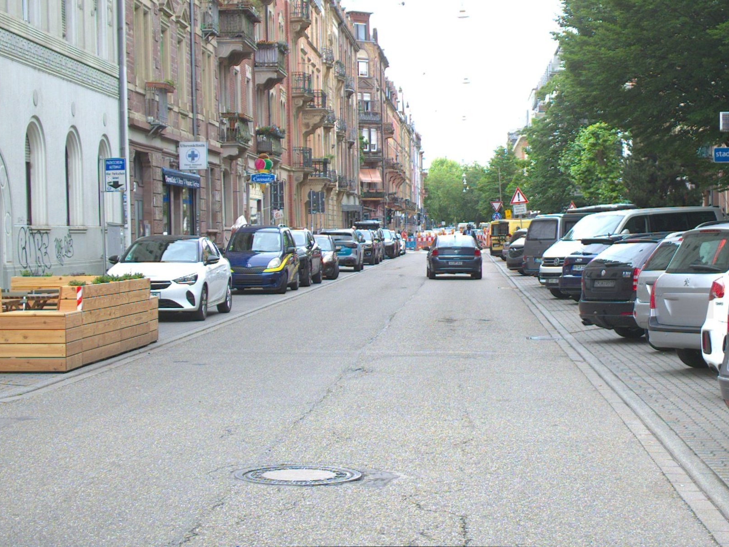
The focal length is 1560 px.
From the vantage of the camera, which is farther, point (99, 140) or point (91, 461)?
point (99, 140)

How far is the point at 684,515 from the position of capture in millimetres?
8684

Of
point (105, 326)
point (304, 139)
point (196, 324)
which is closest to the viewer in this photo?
point (105, 326)

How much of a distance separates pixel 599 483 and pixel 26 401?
6043 mm

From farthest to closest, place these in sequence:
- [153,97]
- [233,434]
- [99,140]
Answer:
[153,97] → [99,140] → [233,434]

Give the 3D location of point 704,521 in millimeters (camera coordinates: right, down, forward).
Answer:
(1852, 1345, 8493)

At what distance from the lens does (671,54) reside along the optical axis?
36.8m

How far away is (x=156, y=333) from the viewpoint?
66.8ft

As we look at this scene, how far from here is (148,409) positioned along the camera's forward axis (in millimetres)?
13467

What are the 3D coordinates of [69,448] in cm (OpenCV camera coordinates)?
(-205, 121, 1088)

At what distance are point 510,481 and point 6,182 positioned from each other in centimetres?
1977

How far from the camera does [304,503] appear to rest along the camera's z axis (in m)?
8.76

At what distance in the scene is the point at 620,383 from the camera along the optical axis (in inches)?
617

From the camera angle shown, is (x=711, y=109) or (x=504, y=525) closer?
(x=504, y=525)

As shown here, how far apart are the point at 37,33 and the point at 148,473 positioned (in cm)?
2123

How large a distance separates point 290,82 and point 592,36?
85.5 ft

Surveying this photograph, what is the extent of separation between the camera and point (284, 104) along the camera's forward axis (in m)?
67.8

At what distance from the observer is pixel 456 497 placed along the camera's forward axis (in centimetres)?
909

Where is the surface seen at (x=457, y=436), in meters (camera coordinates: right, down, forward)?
(0.70, 1.22, 11.70)

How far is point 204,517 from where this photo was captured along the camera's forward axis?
8445 mm

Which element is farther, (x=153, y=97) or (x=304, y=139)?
(x=304, y=139)

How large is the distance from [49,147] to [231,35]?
887 inches

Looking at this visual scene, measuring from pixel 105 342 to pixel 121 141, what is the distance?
1961 centimetres
